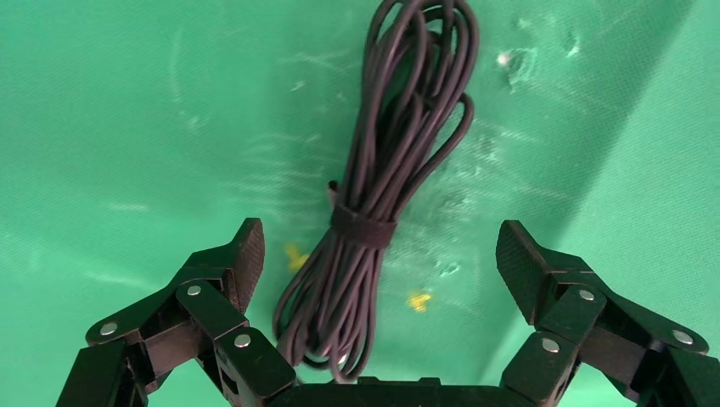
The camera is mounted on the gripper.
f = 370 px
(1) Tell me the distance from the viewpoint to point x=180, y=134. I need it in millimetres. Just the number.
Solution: 163
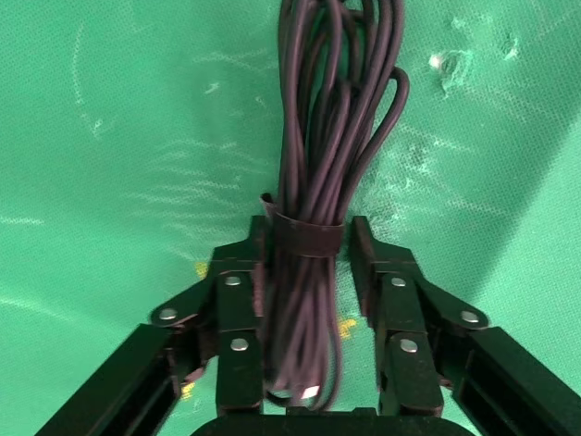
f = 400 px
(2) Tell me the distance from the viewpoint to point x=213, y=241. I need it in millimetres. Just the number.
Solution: 170
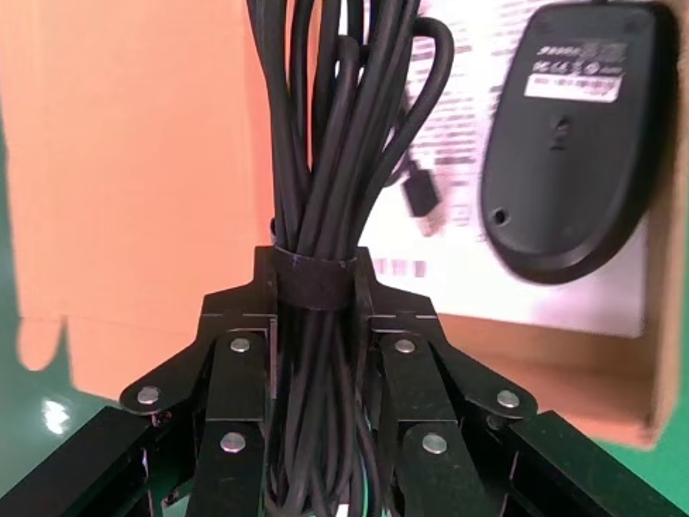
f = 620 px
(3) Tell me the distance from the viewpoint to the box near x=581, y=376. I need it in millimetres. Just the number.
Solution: 263
